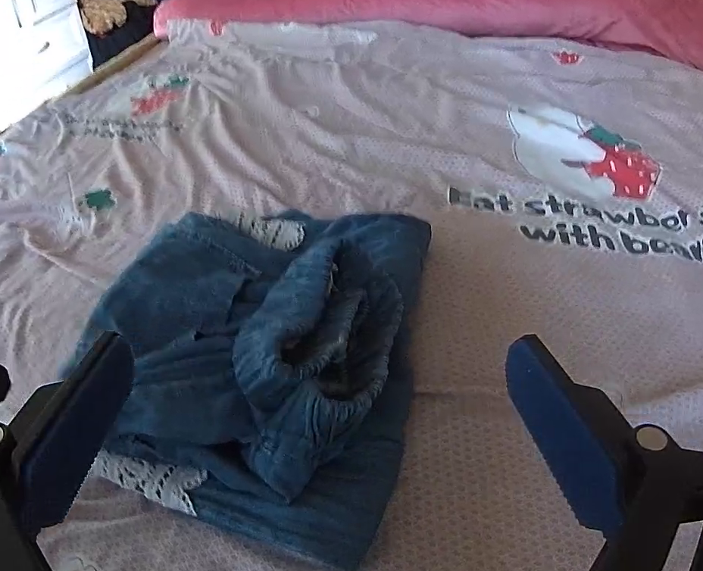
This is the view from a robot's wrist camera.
bunched elastic waistband (x, y): (325, 348)
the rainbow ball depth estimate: Can't see any rainbow ball.
